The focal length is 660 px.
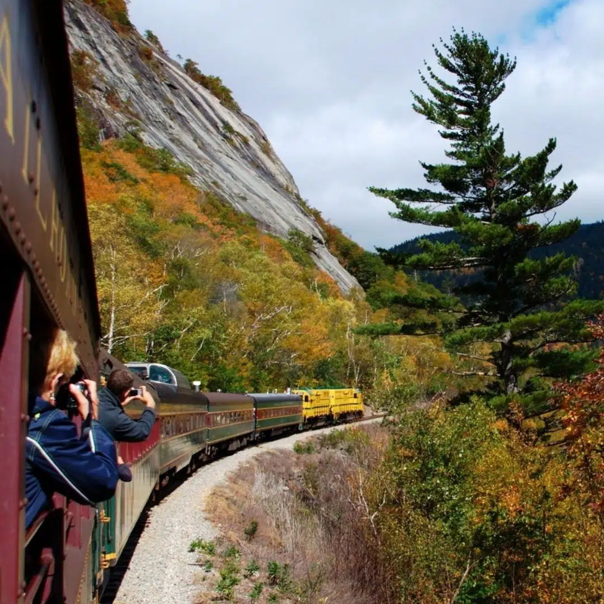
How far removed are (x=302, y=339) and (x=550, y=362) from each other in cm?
2406

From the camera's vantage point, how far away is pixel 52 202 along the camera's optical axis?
2.26 m

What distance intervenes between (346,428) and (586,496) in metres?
17.9

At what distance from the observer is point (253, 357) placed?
44250 millimetres

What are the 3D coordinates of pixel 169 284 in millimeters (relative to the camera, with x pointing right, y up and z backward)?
(-7910, 1020, -39438)

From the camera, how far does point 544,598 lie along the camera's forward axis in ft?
41.3

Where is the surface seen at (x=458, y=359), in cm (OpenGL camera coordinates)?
(645, -237, -2722)

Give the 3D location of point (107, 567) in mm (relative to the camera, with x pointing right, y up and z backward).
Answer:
(-1959, -2668, -6629)

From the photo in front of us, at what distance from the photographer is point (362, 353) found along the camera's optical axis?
58438 millimetres

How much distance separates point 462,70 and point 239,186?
5449 cm

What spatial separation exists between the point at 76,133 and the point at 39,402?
1025mm

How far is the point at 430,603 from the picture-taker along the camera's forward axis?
12609 millimetres

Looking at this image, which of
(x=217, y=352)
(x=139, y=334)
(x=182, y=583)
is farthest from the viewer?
(x=217, y=352)

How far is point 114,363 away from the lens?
708 cm

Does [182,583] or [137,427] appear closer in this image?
[137,427]

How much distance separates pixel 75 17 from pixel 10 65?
8006cm

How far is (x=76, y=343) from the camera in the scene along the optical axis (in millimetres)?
3285

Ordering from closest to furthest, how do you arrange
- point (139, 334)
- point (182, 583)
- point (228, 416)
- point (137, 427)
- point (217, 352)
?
point (137, 427)
point (182, 583)
point (228, 416)
point (139, 334)
point (217, 352)

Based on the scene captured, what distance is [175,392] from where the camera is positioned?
13.7 metres

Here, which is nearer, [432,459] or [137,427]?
[137,427]

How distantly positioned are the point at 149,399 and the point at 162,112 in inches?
3079

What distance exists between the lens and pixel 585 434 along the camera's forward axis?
570 inches

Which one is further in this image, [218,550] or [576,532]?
[576,532]
